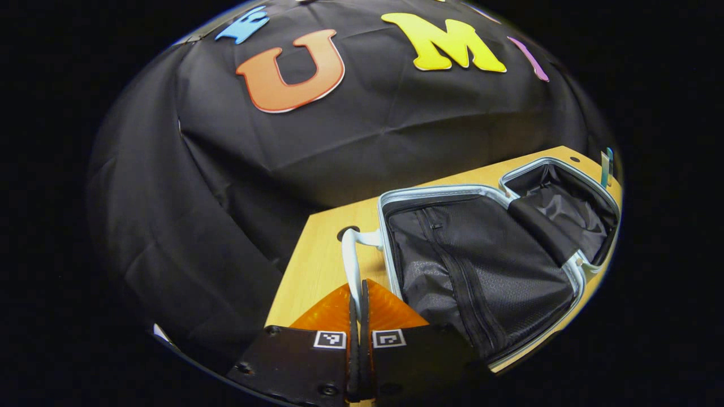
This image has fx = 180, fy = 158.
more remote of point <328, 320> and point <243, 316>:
Point <243, 316>.
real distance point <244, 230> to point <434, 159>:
0.610 m.
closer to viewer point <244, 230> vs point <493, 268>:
Point <493, 268>.
